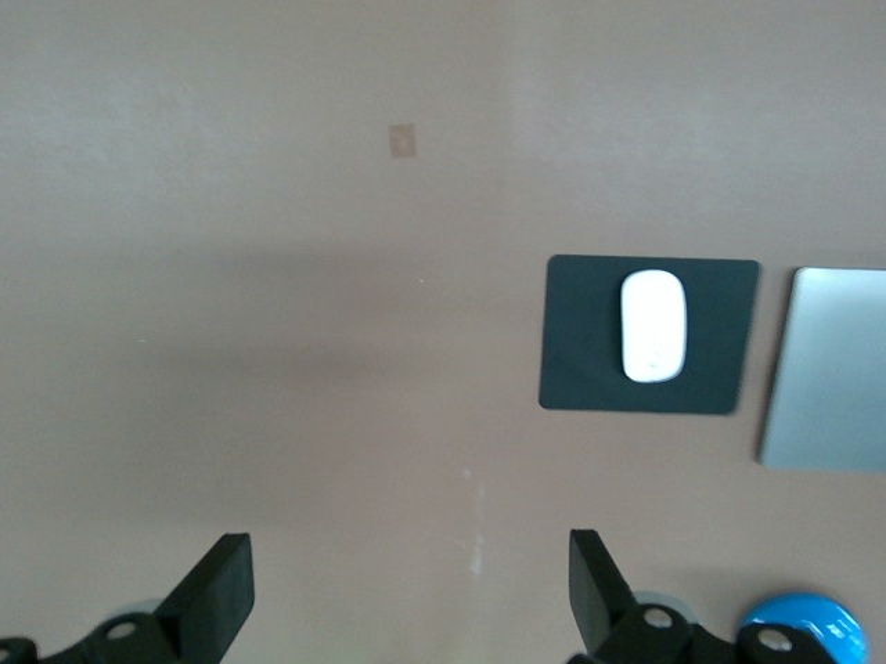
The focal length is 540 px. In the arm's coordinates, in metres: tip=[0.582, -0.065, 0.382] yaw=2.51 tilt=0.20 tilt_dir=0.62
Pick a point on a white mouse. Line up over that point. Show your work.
White mouse: at (654, 296)
Going straight down, the gripper lands at: (461, 291)
Error right in the picture ~ 0.187 m
Error up in the picture ~ -0.005 m
Picture right, in the arm's axes = (cos(yaw), sin(yaw)) = (cos(2.51), sin(2.51)) = (-0.807, 0.590)
Picture up, in the arm's axes = (-sin(yaw), cos(yaw)) = (-0.590, -0.807)
Move = error right * picture right + error up * picture up = 0.187 * (-0.807, 0.590) + (-0.005) * (-0.590, -0.807) = (-0.148, 0.114) m
Goal = tip + move = (0.582, -0.065) + (-0.148, 0.114) = (0.434, 0.049) m
Distance to move = sqrt((-0.148)**2 + 0.114**2) = 0.187 m
Lined up already (within 0.02 m)? 0.187 >= 0.02, so no
